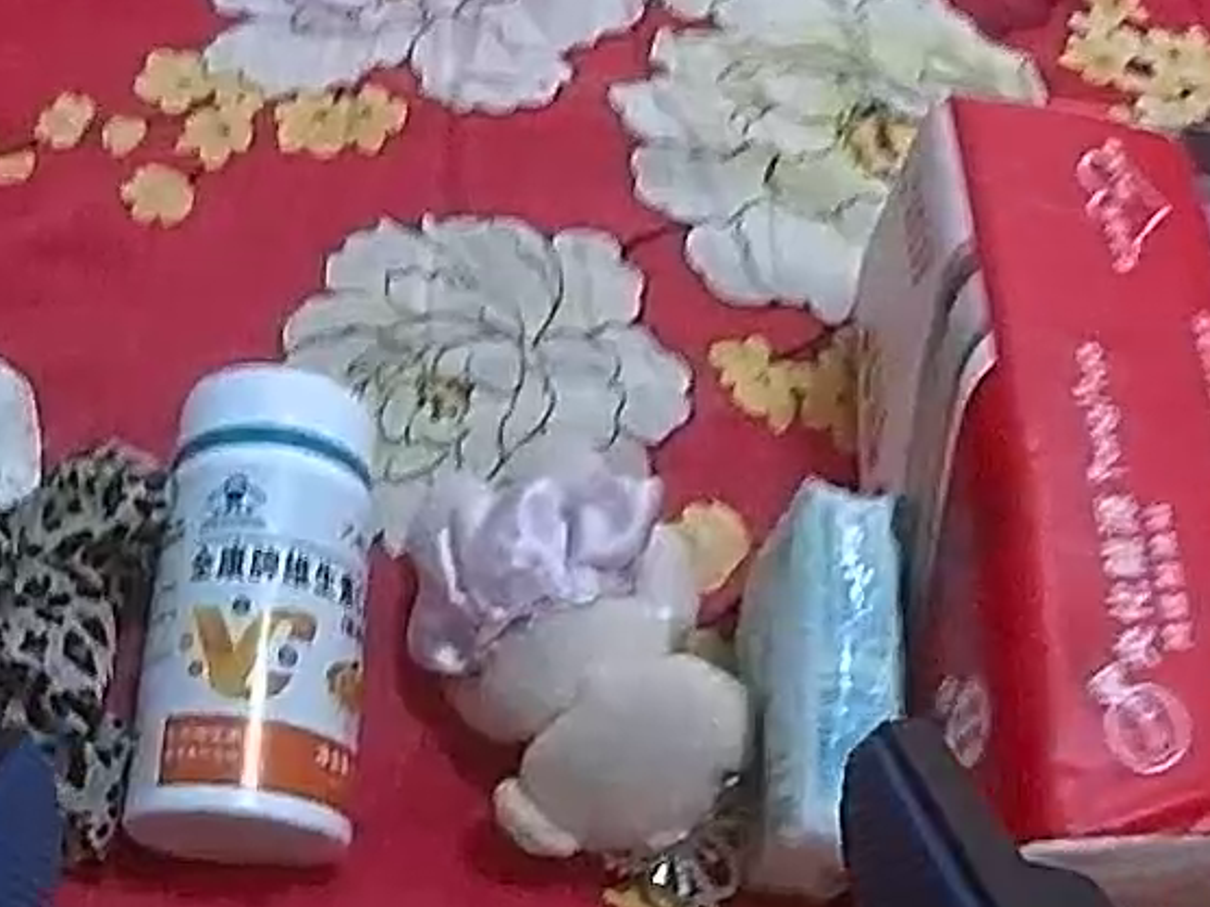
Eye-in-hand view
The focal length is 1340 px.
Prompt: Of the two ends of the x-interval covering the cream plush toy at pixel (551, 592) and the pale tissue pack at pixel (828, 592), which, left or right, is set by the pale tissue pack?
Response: right

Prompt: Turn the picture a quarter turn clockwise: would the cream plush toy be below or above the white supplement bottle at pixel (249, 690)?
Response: below

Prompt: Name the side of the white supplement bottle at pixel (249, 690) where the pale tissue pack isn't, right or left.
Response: left

